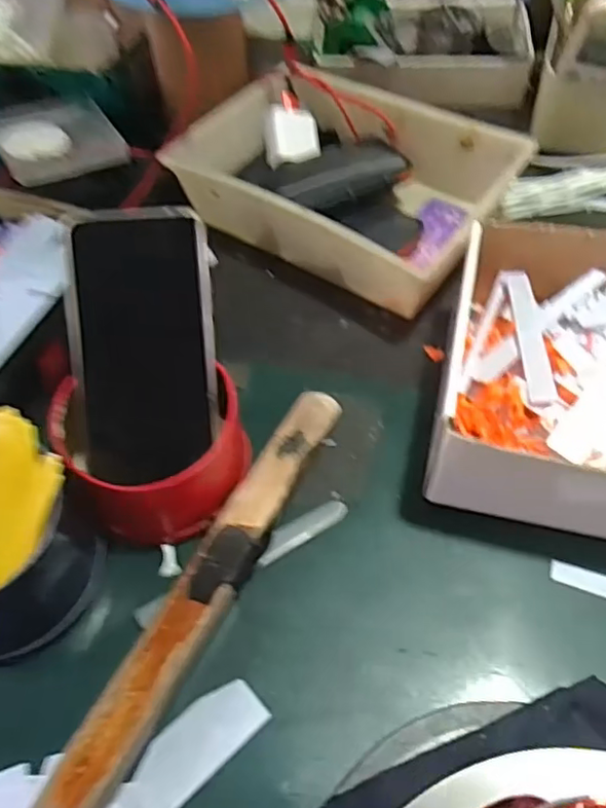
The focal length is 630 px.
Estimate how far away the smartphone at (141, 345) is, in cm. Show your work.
Edge pixels: (132, 209), (148, 483)
Physical size parallel to the image plane ≈ 15.6 cm
Size in pixels = √((148 − 132)² + (483 − 209)²) = 274 px
Distance = focal length × physical size / size in pixels = 630 × 15.6 / 274 = 35.9 cm
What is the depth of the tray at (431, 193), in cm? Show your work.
Edge pixels: (177, 138), (454, 270)
Physical size parallel to the image plane ≈ 24.7 cm
Size in pixels = √((454 − 177)² + (270 − 138)²) = 307 px
Distance = focal length × physical size / size in pixels = 630 × 24.7 / 307 = 50.7 cm
